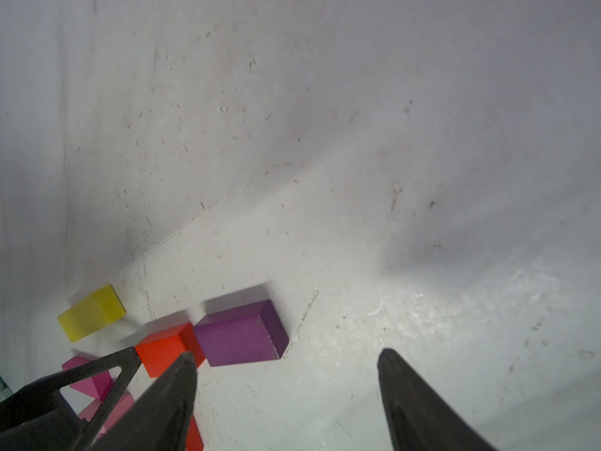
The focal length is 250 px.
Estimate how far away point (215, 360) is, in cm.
16.6
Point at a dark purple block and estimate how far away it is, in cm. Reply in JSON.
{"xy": [240, 335], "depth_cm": 15.0}
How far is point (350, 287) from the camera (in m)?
0.13
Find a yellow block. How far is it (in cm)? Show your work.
Pixel: (98, 311)
Opposite edges: (82, 299), (99, 329)
Span in the image = √((99 − 82)² + (329 − 299)²) = 34 px
Physical span ≈ 2.9 cm
Depth = focal length × physical span ÷ span in the image = 250 × 2.9 ÷ 34 = 21.3 cm
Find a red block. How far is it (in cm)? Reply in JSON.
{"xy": [160, 348], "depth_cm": 18.9}
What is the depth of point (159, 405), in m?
0.07
